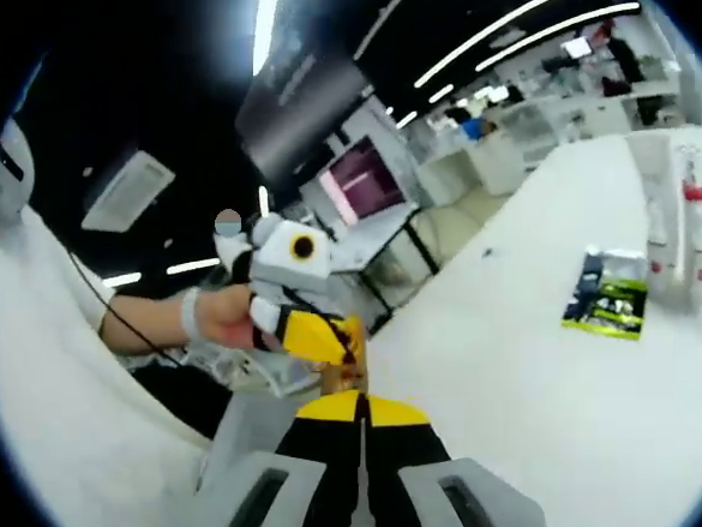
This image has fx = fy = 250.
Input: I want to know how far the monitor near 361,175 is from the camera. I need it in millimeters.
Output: 719 mm
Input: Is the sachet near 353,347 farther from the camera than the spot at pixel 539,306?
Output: no
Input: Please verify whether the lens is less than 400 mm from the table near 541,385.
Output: yes
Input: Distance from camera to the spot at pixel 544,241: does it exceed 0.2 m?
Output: yes
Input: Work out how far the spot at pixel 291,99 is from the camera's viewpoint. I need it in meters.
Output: 0.598 m
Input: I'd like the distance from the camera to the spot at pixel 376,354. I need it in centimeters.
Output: 45.3 cm
